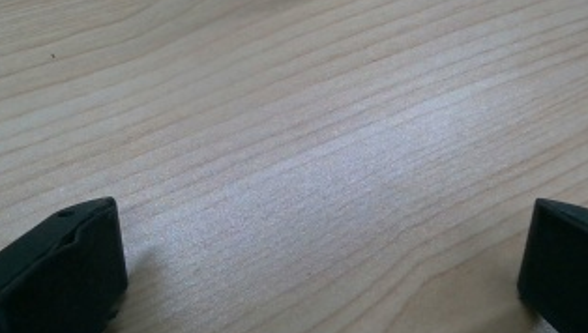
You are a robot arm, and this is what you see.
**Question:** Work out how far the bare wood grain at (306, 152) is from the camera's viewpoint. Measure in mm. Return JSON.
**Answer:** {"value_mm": 114}

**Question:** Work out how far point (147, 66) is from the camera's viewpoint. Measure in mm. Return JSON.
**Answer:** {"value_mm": 128}

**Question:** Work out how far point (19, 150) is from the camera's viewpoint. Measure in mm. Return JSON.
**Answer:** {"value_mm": 112}

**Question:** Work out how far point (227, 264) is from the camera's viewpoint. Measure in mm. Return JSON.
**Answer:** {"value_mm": 98}

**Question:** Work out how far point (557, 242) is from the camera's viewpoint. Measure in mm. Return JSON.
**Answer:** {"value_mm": 76}

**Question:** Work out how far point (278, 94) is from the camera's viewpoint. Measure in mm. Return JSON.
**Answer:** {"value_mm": 124}

